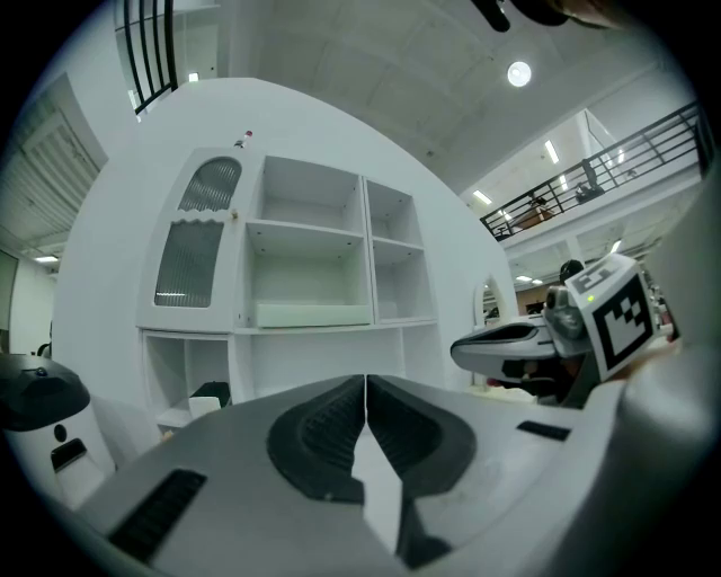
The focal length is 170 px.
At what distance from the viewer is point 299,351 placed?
62.8cm

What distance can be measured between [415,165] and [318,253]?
1.404m

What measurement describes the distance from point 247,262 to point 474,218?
7.000 feet

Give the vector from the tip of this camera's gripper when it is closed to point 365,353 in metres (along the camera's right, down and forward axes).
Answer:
(0.006, 0.240, 0.633)

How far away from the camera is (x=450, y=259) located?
1.180 metres

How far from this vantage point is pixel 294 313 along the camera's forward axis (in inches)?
16.62

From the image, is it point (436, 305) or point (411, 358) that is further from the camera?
point (411, 358)

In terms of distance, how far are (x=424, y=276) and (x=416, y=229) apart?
0.231 meters

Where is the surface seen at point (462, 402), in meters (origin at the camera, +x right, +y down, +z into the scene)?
(0.043, 0.050, 0.059)

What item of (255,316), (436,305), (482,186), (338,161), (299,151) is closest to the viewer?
(255,316)

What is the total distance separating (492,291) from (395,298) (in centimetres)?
115.7

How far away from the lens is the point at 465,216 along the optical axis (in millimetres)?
1523

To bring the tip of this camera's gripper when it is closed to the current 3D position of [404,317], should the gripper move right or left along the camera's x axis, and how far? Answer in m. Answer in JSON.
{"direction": "right", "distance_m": 0.198}

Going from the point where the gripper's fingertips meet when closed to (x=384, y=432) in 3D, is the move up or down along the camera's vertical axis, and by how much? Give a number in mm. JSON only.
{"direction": "down", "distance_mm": 32}

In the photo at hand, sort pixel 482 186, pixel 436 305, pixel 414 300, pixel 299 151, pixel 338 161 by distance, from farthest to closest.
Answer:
pixel 482 186 → pixel 338 161 → pixel 299 151 → pixel 414 300 → pixel 436 305

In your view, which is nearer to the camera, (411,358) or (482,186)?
(411,358)

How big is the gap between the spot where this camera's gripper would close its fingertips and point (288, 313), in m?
0.364

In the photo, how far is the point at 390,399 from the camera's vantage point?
80 mm

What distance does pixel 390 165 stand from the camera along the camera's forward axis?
1.175 m

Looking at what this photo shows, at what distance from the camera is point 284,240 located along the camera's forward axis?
21.83 inches

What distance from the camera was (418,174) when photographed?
4.361ft

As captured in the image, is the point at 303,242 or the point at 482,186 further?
the point at 482,186

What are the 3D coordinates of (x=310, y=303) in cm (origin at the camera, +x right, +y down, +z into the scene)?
(-21.6, 6.2, 68.6)

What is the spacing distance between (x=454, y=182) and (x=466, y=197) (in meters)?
0.778

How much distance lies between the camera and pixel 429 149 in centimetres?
367.2

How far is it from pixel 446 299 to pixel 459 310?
15.1cm

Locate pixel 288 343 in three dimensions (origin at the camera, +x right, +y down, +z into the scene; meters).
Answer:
(-0.287, 0.213, 0.618)
